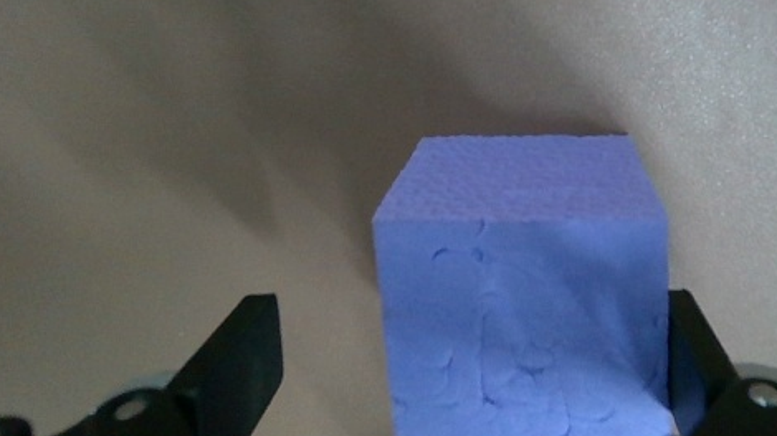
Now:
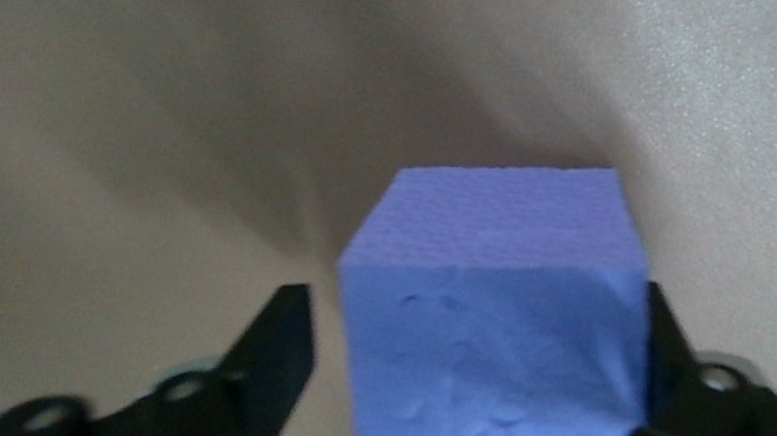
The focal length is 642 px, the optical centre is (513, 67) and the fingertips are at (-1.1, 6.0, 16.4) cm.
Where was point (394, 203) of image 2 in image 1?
[418, 168]
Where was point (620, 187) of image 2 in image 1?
[635, 151]
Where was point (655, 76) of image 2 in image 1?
[664, 46]
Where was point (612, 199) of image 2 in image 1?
[629, 161]
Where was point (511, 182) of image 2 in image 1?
[530, 148]
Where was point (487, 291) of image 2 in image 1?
[515, 243]
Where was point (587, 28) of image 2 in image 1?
out of view
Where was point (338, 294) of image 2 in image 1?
[368, 252]
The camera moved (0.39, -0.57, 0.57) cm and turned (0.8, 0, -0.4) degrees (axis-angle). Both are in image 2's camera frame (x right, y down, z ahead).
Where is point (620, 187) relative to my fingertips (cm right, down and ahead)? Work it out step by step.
In image 1: (635, 151)
Lens distortion: small
Corrected for the turn = (635, 151) rotated by (-0.8, 0, 0.4) degrees = (635, 161)
Parallax in y = 161 - 187 = -26 px
Pixels from centre = 161 - 67 = 94 px
Depth = (focal length * move down - pixels from centre * move ahead) / parallax = (642 * (-0.57) - 94 * 0.57) / (-26) = (-365.94 - 53.58) / (-26) = -419.52 / (-26) = 16.1 cm
Right of the camera = (x - centre x) * depth / focal length = (620 - 513) * 16.1 / 642 = 2.7 cm
Down from the camera = (y - centre y) * depth / focal length = (187 - 67) * 16.1 / 642 = 3.0 cm
Offset = (right, down, depth) - fingertips = (2.7, 3.0, 16.1) - (-1.1, 6.0, 16.4) = (3.8, -3.0, -0.3) cm
Between the fingers? no
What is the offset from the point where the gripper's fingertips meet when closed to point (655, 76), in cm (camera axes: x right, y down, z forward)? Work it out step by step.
In image 1: (664, 46)
Lens distortion: small
Corrected for the turn = (664, 46) rotated by (-0.8, 0, 0.4) degrees = (664, 56)
Parallax in y = 56 - 76 = -20 px
Pixels from centre = 56 - 67 = -11 px
Depth = (focal length * move down - pixels from centre * move ahead) / parallax = (642 * (-0.57) - (-11) * 0.57) / (-20) = (-365.94 - (-6.27)) / (-20) = -359.67 / (-20) = 18.0 cm
Right of the camera = (x - centre x) * depth / focal length = (655 - 513) * 18.0 / 642 = 4.0 cm
Down from the camera = (y - centre y) * depth / focal length = (76 - 67) * 18.0 / 642 = 0.3 cm
Offset = (right, down, depth) - fingertips = (4.0, 0.3, 18.0) - (-1.1, 6.0, 16.4) = (5.1, -5.7, 1.6) cm
Between the fingers? no
